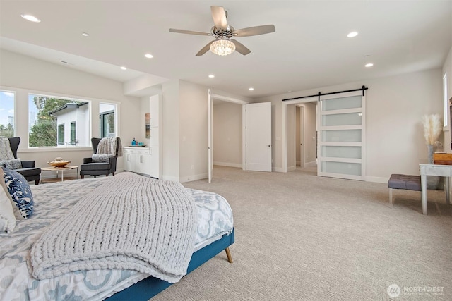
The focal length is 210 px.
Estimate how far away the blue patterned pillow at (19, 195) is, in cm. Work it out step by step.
Edge pixels: (5, 166), (25, 219)
True span ≈ 37.1 cm
Span in pixels = √((25 − 5)² + (219 − 166)²) = 57 px
Distance = focal length × true span ÷ span in pixels = 210 × 37.1 ÷ 57 = 136.7 cm
